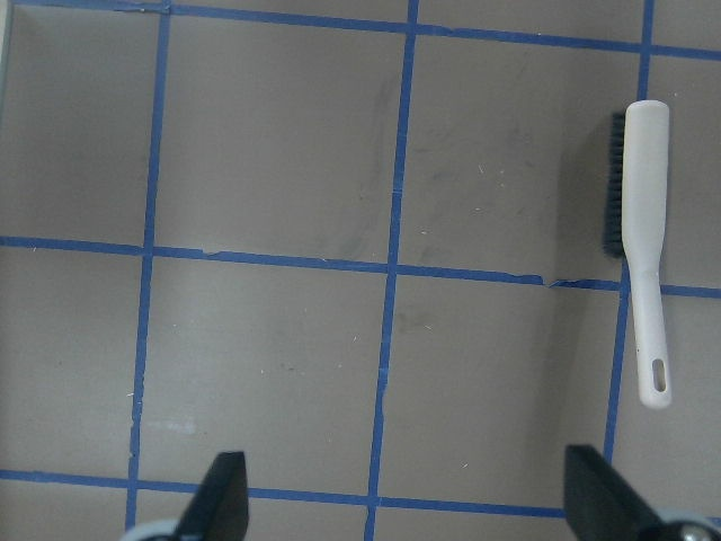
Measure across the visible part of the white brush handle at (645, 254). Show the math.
Physical span ≈ 26.9 cm
Opposite edges: (644, 100), (647, 405)
Apparent span = √((647 − 644)² + (405 − 100)²) = 305 px
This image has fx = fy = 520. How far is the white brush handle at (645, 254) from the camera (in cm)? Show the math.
Distance from the camera = focal length × physical span ÷ apparent span = 520 × 26.9 ÷ 305 = 45.9 cm
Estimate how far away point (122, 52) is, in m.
0.51
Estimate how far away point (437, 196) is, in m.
0.52
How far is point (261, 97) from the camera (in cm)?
51.3
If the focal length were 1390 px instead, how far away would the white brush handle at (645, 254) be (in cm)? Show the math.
Distance from the camera = focal length × physical span ÷ apparent span = 1390 × 26.9 ÷ 305 = 122.6 cm
